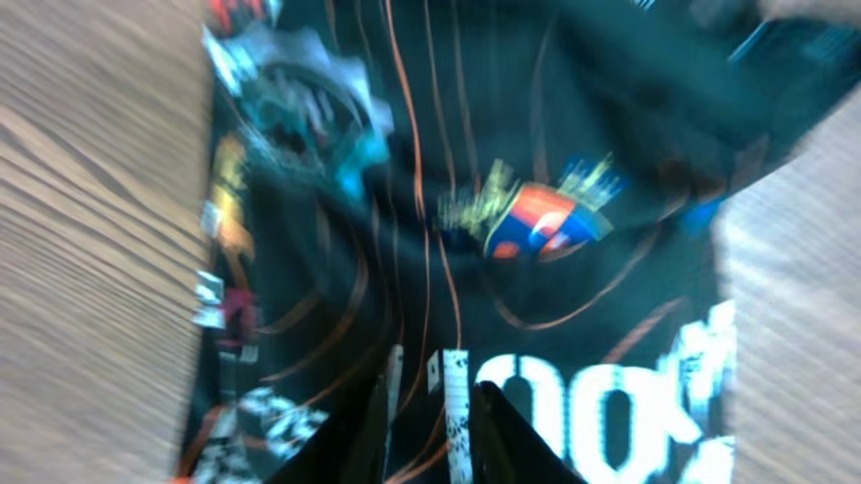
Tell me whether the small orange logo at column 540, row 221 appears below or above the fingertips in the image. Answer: Above
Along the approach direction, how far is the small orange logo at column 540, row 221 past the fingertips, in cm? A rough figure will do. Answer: 10 centimeters
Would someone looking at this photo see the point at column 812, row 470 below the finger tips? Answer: Yes
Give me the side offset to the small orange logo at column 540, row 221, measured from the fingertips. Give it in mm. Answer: Right: 46 millimeters
